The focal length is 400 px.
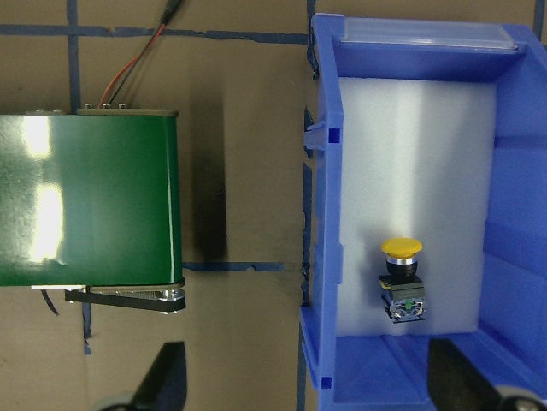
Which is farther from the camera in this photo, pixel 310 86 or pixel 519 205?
pixel 310 86

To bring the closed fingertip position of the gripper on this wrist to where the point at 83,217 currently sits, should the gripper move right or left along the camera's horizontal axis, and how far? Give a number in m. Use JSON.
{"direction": "left", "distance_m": 0.184}

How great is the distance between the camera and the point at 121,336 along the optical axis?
1.461 feet

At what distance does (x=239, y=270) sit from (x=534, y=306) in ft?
0.93

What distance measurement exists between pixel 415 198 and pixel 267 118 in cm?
17.3

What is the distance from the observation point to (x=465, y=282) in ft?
1.38

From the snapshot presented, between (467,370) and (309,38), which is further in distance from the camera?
(309,38)

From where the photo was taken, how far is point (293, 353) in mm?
457

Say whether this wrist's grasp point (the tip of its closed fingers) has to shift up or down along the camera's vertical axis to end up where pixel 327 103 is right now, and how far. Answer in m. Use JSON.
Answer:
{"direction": "up", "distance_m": 0.131}

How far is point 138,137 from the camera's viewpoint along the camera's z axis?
1.139 ft

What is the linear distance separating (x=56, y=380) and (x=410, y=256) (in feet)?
1.35

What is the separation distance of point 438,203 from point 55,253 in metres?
0.37

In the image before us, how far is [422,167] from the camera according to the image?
15.74 inches

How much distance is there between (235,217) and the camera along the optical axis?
430 mm

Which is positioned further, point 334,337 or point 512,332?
point 512,332

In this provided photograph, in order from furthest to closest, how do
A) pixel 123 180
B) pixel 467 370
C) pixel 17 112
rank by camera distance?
pixel 17 112, pixel 123 180, pixel 467 370

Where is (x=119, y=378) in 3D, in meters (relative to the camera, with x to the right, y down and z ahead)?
(-0.178, 0.197, 0.452)

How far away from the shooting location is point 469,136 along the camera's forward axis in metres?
0.40

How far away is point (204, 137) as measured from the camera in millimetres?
415

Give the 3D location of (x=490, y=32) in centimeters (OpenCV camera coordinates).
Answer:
(19.3, -15.5, 35.6)

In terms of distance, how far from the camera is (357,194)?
1.314 ft

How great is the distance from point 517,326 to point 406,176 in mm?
172

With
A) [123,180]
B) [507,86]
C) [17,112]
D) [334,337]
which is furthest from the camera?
[17,112]

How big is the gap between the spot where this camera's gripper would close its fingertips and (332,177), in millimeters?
150

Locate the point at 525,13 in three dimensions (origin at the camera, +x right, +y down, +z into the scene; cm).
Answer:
(26.0, -20.0, 41.0)

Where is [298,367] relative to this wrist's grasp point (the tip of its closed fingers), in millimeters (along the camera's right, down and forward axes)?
(15, 130, 299)

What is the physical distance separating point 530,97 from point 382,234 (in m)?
0.18
